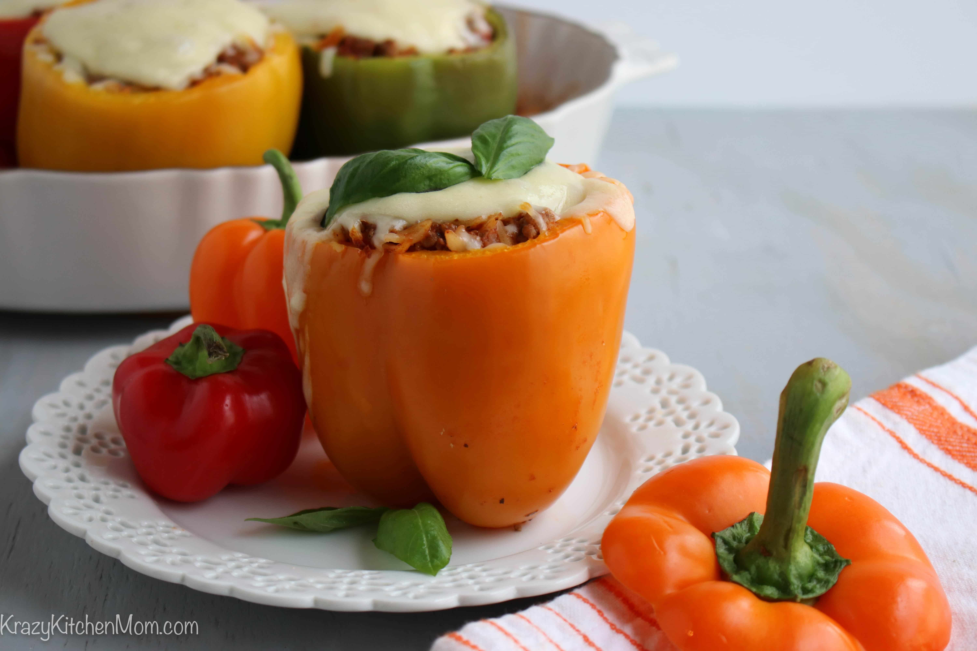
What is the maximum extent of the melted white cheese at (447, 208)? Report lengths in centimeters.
around 8.5 cm

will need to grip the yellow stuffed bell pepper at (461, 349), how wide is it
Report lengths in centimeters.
around 8.4 cm

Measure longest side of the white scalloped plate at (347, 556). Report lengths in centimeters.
around 17.6 cm

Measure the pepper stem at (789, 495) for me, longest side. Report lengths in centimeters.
around 5.5 cm

